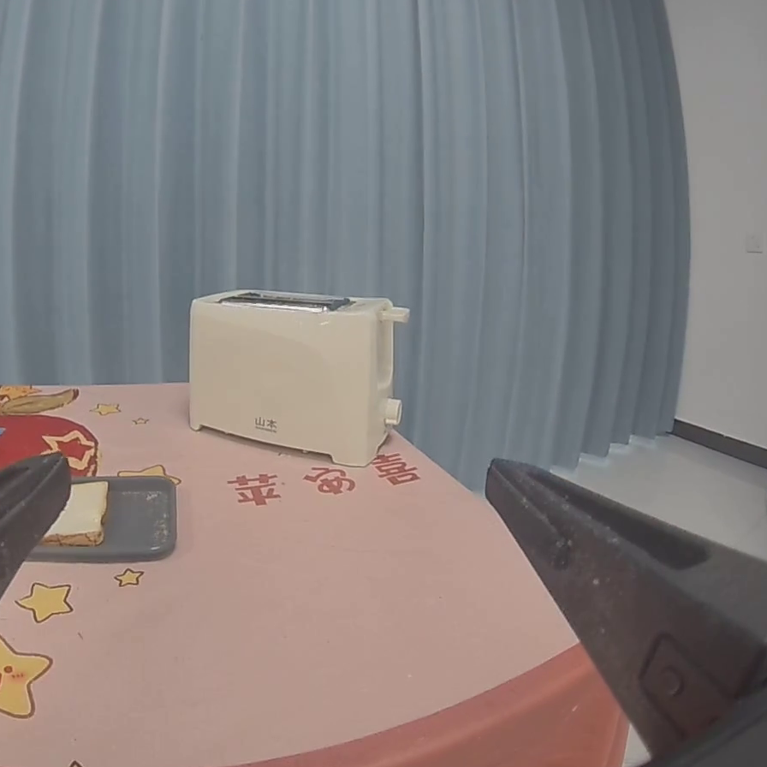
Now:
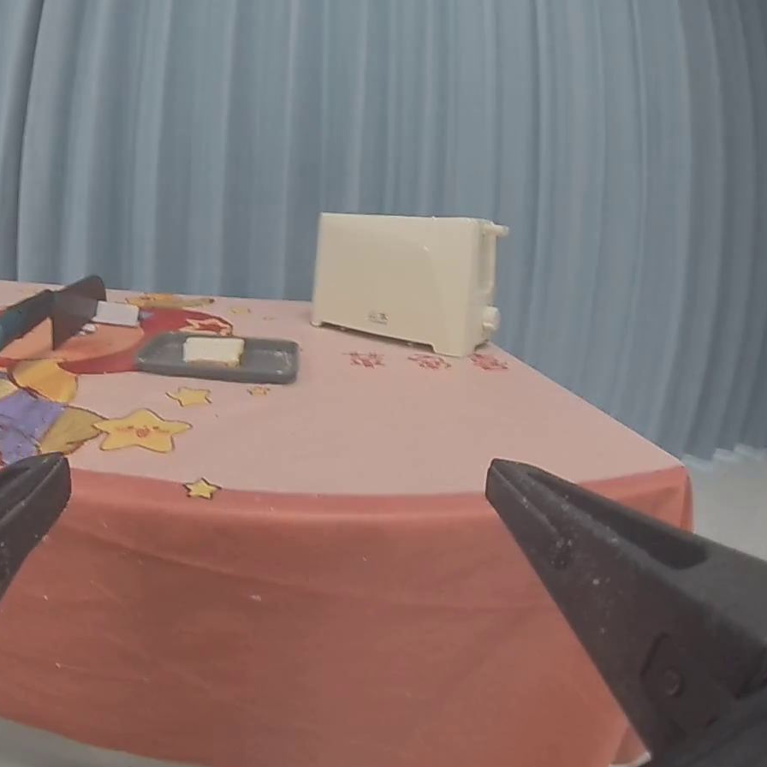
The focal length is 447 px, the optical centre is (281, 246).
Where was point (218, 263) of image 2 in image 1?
[87, 319]
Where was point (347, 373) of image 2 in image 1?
[235, 520]
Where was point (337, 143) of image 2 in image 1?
[212, 182]
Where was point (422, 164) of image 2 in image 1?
[302, 201]
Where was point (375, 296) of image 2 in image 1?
[261, 400]
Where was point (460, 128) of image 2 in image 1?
[342, 161]
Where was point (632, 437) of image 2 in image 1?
hidden
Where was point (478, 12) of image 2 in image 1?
[359, 39]
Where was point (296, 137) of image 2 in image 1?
[167, 177]
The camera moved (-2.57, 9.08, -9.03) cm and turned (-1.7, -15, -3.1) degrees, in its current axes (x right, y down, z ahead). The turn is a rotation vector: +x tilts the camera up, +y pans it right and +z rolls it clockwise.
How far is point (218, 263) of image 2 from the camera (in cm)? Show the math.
In image 1: (87, 319)
Lens distortion: too large to triangulate
Depth ≈ 128.2 cm
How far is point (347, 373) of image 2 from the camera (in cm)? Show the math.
In image 1: (235, 520)
Lens distortion: too large to triangulate
Depth ≈ 42.8 cm
